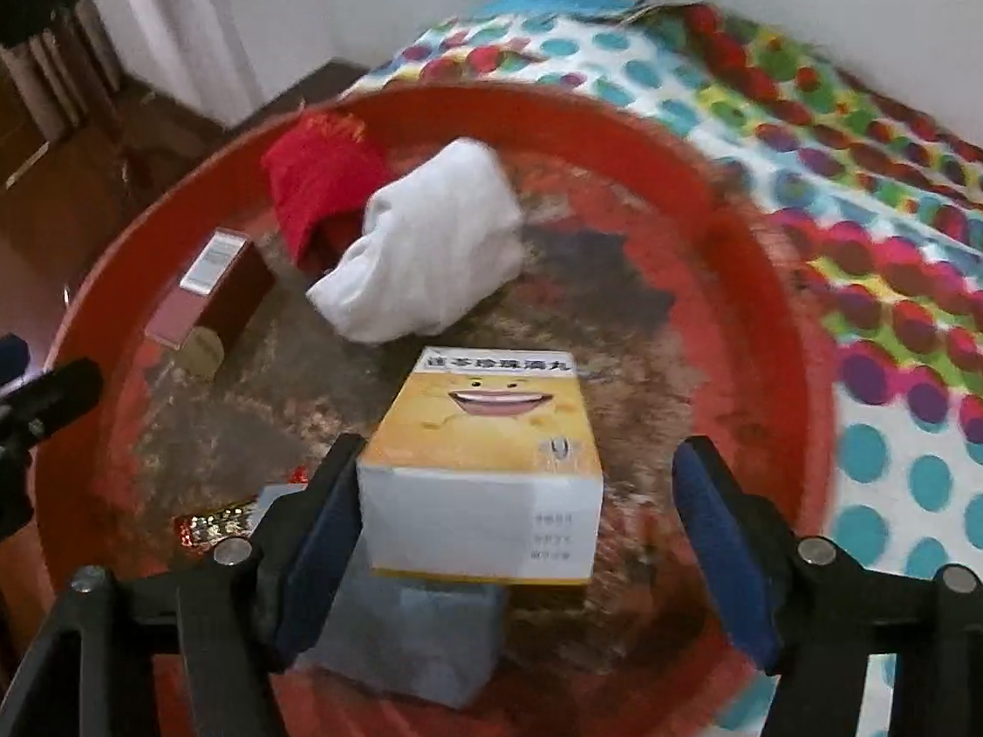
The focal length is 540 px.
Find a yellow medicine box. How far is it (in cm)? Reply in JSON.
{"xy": [481, 463], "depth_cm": 10.2}
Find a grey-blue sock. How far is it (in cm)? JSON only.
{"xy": [419, 638], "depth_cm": 12.1}
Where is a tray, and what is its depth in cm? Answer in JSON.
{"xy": [786, 324], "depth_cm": 17.0}
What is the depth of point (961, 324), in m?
0.20
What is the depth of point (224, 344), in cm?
21.6
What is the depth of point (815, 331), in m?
0.16
